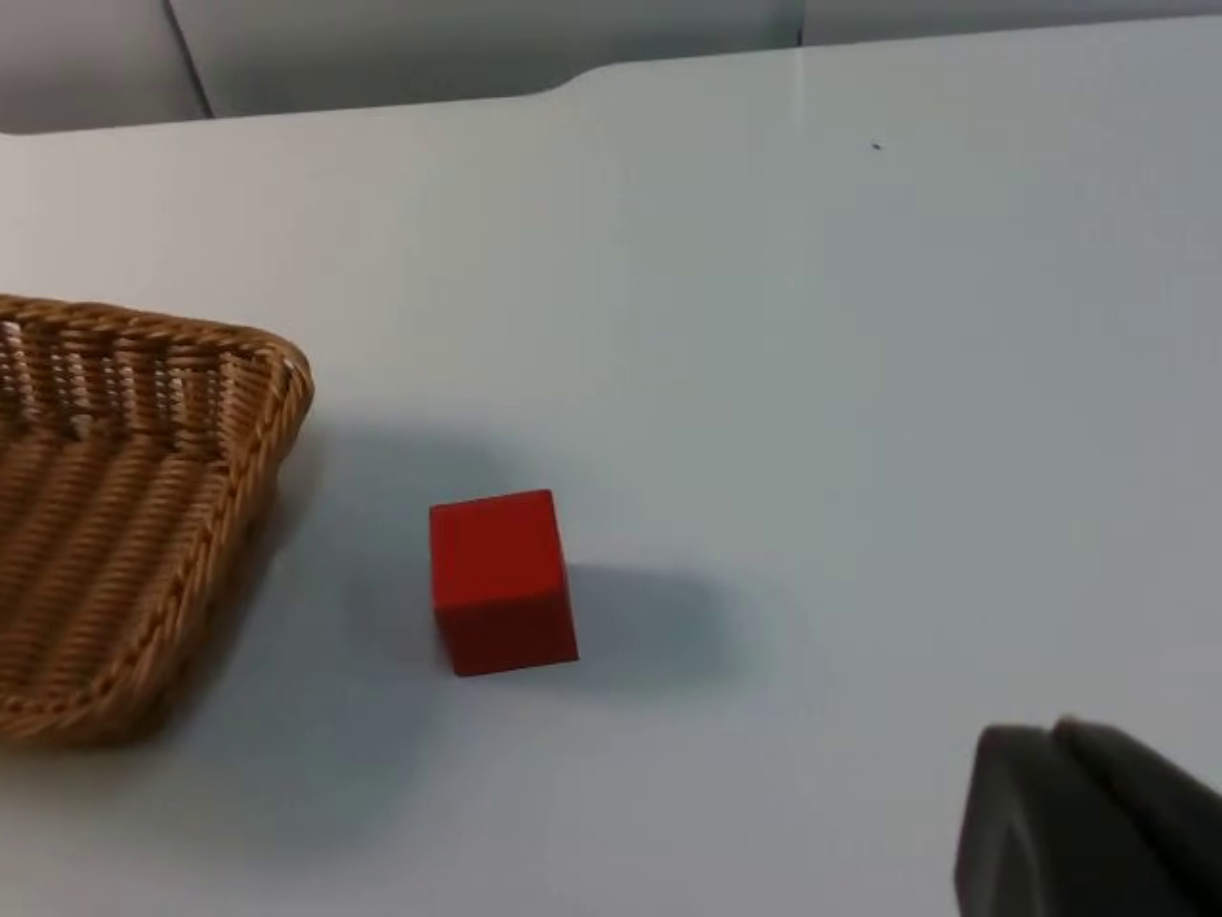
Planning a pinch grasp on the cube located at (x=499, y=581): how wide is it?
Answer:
About 4.9 centimeters, judging by the image.
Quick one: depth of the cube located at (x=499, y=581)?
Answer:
The camera is 42.3 centimeters from the cube located at (x=499, y=581).
